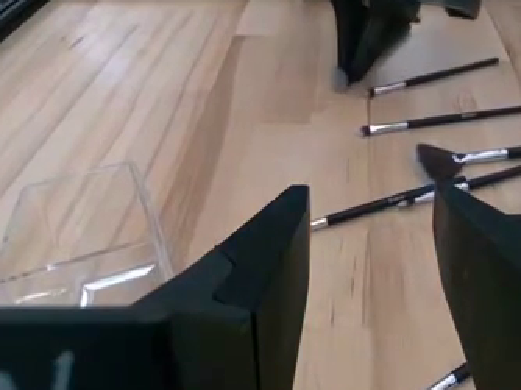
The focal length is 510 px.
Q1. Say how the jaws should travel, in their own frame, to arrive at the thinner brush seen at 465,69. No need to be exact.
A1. 5 inches to the right, then 2 inches down, then 14 inches forward

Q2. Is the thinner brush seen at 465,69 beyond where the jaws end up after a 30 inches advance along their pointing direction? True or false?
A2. False

